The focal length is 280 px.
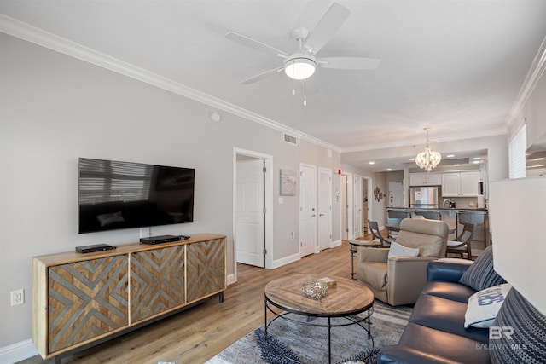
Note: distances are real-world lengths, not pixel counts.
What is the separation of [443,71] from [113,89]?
349 cm

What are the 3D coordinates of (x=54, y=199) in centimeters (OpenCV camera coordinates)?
(-192, 15, 245)

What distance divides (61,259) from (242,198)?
134 inches

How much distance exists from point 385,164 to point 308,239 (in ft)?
12.7

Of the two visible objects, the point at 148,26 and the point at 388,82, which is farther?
the point at 388,82

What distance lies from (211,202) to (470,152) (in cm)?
559

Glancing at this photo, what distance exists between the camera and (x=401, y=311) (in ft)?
10.4

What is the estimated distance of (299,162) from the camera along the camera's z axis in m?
5.81

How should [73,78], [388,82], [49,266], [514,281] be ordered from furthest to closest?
[388,82]
[73,78]
[49,266]
[514,281]

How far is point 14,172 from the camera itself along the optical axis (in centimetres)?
224

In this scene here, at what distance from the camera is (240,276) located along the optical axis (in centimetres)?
456

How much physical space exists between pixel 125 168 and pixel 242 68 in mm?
1589

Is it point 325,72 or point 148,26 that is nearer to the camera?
point 148,26

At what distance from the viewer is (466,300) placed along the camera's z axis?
2264 millimetres

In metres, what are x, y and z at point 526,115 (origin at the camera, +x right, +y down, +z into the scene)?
(3.33, -0.87, 3.66)

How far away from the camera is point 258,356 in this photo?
2.32 m

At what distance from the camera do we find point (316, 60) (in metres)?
2.16

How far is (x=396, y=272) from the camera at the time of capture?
3.20 metres

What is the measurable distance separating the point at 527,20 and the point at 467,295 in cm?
224

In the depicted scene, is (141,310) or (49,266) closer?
(49,266)

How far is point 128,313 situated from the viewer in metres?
2.50

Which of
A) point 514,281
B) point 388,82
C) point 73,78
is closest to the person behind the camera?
point 514,281

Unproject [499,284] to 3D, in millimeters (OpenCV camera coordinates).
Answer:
(1747, 789, 2150)
